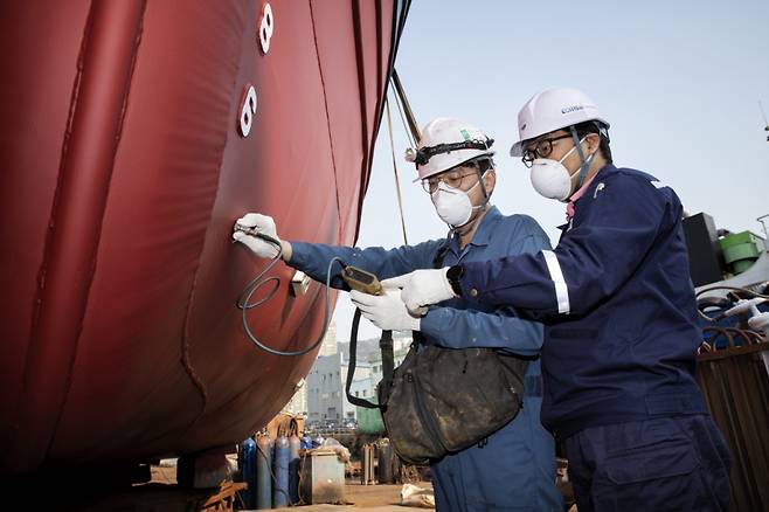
Q: Which is closer to the camera if you compare the black eyeglasses near (541, 150) and pixel (655, 221)?
A: pixel (655, 221)
Q: The white hard hat near (553, 113) from the white work glove near (422, 289), distance? No need to be exact.
A: ~0.7 meters
Q: Of pixel (133, 46) and the white work glove near (422, 289), which sits deeper in the scene?
A: the white work glove near (422, 289)
Q: Tell me how far into the scene the white hard hat near (553, 113) sits, measured from the camera. No need to be exact.
A: ~1.9 meters
Q: How long would a straight line from the black eyeglasses near (541, 150) to pixel (133, 46) be? No need to be exact.
A: ~1.1 meters
Q: Need depth of pixel (601, 395) from the camera. No need to be exact.
A: ~1.6 meters
Q: depth from camera for pixel (470, 428)
No need to be exact.
A: ~1.7 meters
